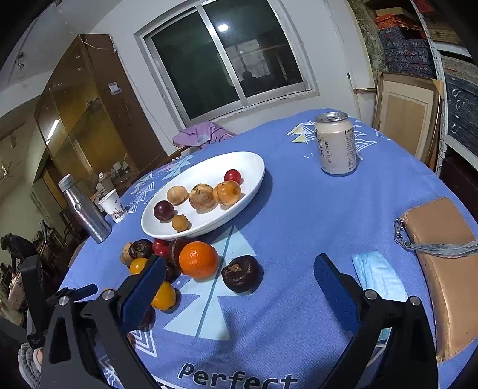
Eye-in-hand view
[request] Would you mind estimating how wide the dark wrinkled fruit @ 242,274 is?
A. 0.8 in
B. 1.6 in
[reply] B
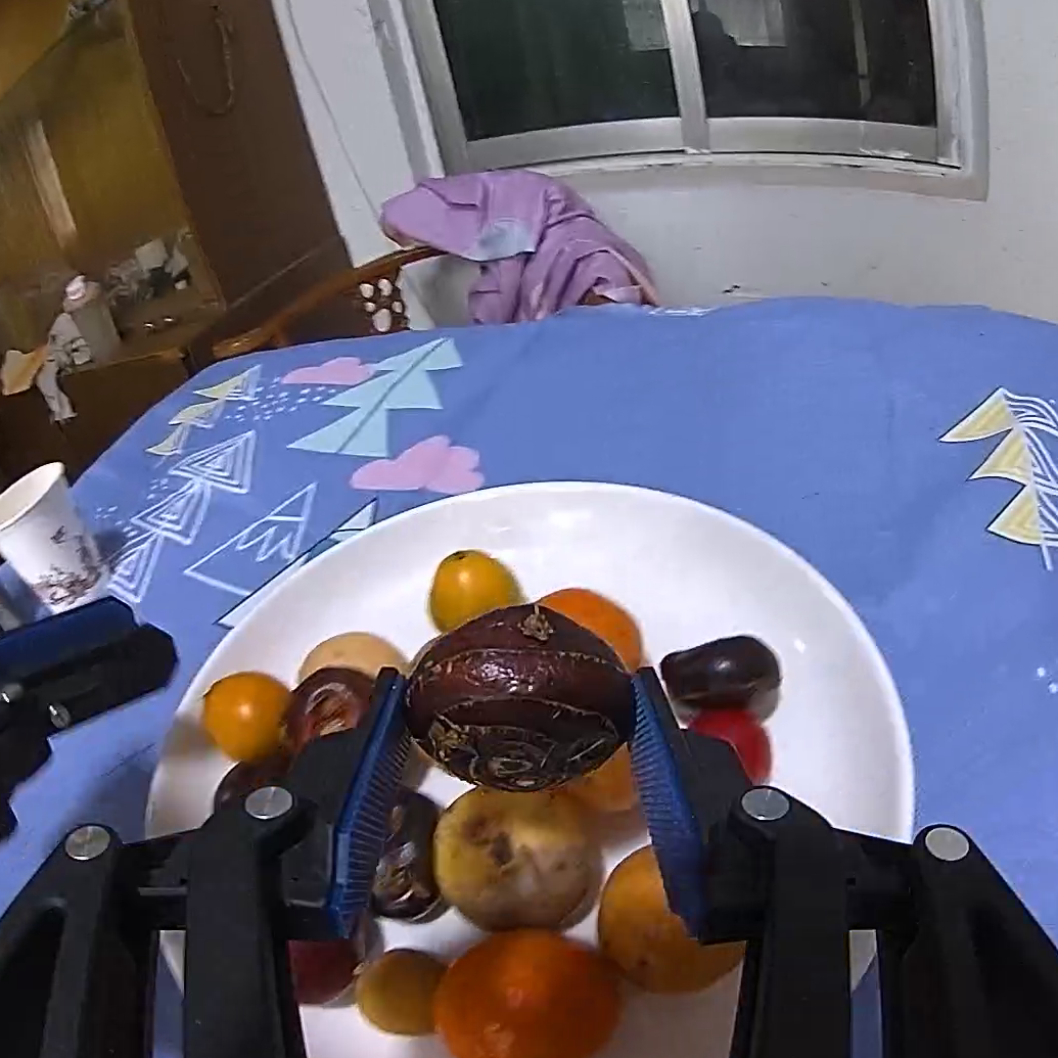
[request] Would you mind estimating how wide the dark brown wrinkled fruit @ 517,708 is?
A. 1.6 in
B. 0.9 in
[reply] A
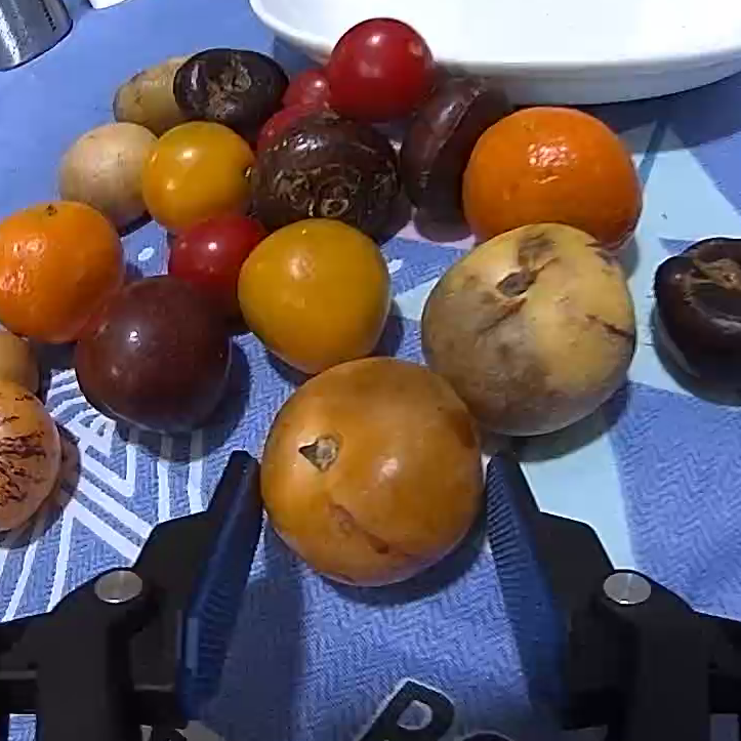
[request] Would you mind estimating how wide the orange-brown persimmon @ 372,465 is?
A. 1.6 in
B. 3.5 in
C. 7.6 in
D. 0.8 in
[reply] A
